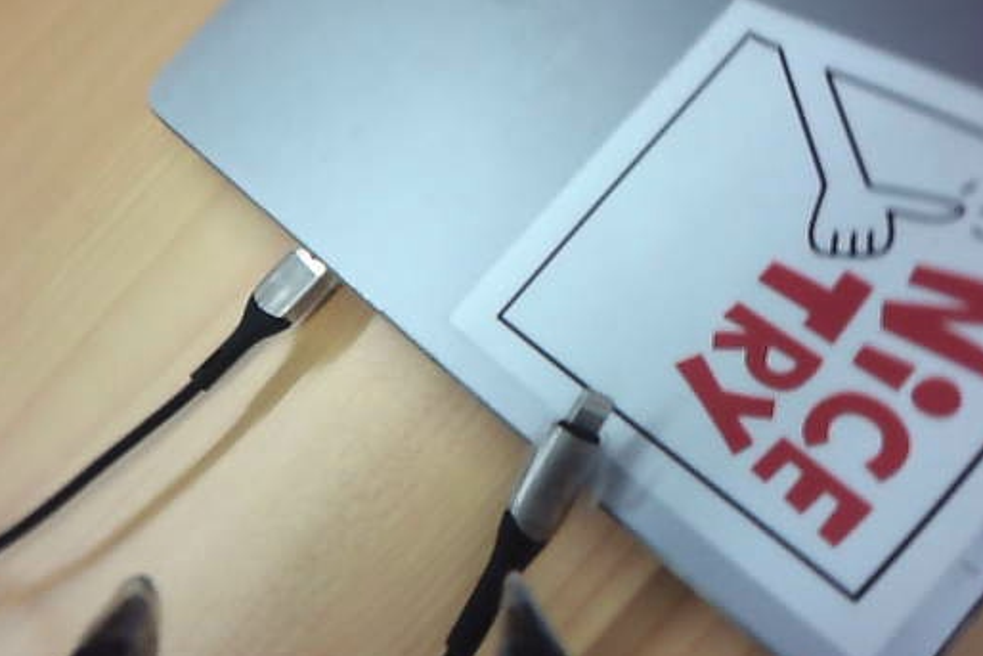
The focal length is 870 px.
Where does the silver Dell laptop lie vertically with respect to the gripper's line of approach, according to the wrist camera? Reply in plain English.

About 1.0 in up.

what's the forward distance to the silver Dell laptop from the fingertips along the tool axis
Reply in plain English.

Still 5.4 in.

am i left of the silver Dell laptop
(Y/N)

Y

